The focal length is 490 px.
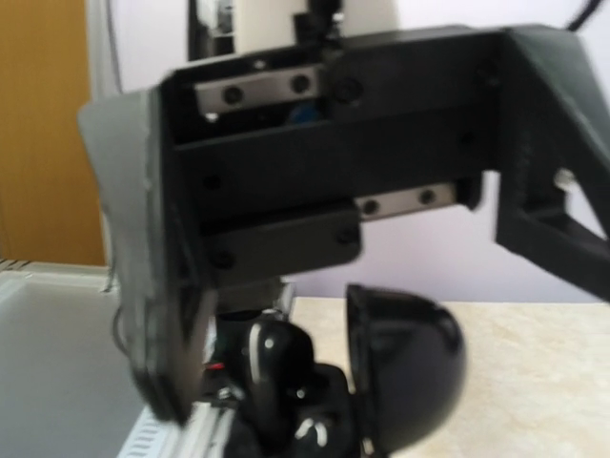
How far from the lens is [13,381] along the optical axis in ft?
1.72

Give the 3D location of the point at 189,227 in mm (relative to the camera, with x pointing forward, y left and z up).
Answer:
(127, 29, 0)

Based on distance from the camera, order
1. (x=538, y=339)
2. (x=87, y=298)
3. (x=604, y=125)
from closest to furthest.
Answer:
(x=604, y=125), (x=538, y=339), (x=87, y=298)

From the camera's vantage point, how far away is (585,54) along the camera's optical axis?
0.11m

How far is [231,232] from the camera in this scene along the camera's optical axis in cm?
14.4

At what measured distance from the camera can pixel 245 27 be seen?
0.14 metres

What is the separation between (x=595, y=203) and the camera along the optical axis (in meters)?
0.10

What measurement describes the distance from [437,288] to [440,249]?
69 millimetres

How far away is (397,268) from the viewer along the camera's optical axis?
30.63 inches

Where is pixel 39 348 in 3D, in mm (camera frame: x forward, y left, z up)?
(592, 347, -159)

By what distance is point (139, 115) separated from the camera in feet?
0.36

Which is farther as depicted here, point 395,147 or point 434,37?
point 395,147

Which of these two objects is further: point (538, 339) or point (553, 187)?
point (538, 339)

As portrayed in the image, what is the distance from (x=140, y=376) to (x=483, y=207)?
733 millimetres

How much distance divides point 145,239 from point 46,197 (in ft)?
5.02

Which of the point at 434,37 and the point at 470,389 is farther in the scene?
the point at 470,389

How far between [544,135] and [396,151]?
4.3 centimetres

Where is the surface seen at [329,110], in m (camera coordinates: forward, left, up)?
(0.133, -0.008, 0.033)

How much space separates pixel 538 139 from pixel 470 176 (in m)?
0.04

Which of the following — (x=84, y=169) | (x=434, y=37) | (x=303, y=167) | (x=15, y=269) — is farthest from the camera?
(x=84, y=169)

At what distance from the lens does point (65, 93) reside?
1.28 meters

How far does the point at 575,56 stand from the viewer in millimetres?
109

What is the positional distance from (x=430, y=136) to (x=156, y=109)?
0.08 m
